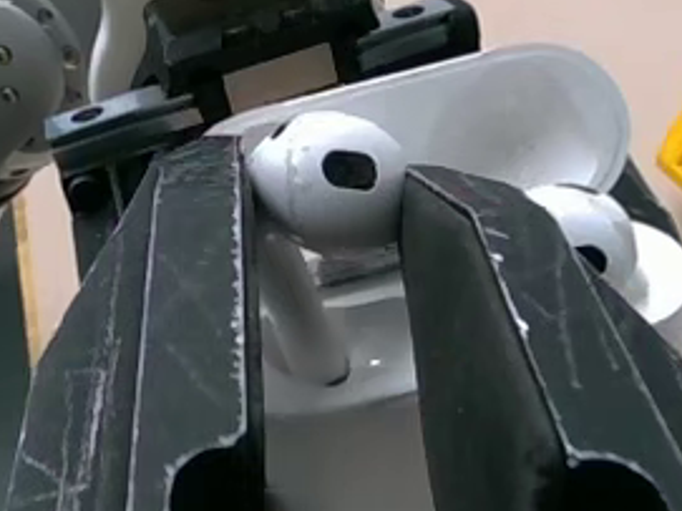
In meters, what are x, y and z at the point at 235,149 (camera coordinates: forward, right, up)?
(0.094, -0.010, 0.010)

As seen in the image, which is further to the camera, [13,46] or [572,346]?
[13,46]

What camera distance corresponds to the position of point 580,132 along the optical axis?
0.397 feet

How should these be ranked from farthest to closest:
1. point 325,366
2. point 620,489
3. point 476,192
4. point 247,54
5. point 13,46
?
point 13,46, point 247,54, point 325,366, point 476,192, point 620,489

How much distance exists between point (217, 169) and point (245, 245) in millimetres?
14

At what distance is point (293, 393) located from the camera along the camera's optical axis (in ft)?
0.376

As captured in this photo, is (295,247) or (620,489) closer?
(620,489)

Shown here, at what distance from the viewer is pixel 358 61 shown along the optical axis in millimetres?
174

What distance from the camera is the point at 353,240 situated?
0.318 feet

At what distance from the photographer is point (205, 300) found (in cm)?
6.9

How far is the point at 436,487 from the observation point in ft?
0.285

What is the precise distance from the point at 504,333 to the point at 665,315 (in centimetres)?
4.8

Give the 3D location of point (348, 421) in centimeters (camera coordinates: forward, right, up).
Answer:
(11.5, 0.1, -1.8)

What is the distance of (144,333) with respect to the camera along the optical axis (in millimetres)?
67

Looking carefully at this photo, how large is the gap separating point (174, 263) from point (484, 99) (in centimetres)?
6.0

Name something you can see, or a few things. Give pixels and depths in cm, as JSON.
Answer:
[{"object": "earbud", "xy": [333, 174], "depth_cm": 9.7}]

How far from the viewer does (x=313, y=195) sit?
95 mm
